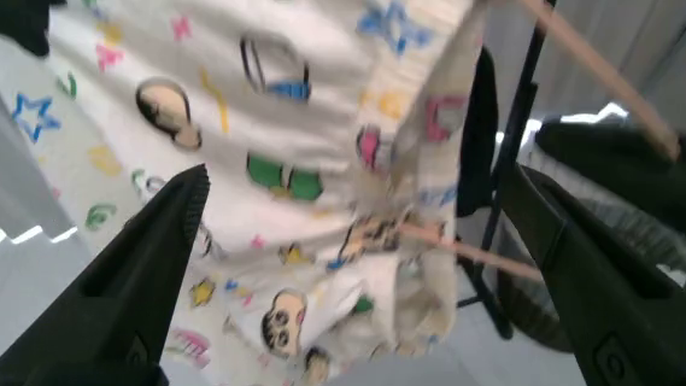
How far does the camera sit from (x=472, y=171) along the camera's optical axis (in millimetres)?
628

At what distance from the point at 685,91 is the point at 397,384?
1.433 metres

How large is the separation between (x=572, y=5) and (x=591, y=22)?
116mm

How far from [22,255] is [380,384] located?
4.706ft

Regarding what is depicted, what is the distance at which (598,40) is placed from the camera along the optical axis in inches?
54.04

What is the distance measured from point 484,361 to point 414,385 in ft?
0.711

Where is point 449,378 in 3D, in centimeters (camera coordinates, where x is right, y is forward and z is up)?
(29.8, 112.2, -52.4)

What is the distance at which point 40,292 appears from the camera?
1.359 meters

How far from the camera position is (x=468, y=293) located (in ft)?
4.250

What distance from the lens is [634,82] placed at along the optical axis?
1537 mm

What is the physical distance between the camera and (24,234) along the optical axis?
152.8cm

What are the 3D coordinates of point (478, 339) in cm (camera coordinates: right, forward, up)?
(40.2, 119.2, -43.9)

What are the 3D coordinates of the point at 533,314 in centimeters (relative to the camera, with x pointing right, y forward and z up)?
(52.3, 110.2, -33.5)

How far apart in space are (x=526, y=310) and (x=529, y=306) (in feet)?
0.092

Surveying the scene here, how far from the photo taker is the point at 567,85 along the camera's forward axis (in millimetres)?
1514

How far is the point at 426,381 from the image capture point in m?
1.119

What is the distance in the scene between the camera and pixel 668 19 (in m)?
1.351

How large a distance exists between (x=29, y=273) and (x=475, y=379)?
5.234ft
